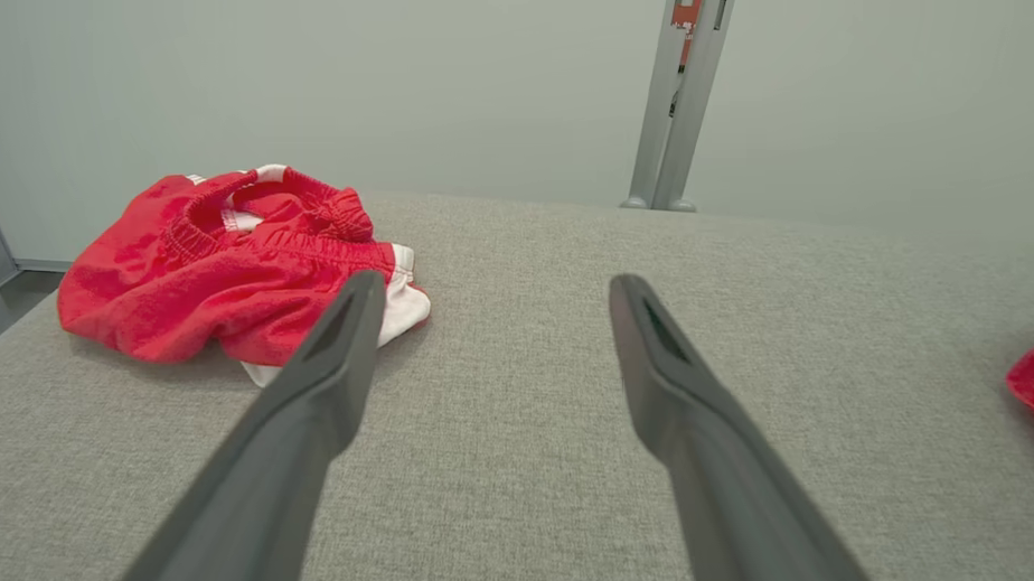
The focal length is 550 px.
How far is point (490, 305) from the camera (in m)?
0.309
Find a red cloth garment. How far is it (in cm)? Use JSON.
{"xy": [228, 254], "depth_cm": 25.5}
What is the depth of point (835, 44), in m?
0.641
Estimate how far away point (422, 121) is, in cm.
71.4
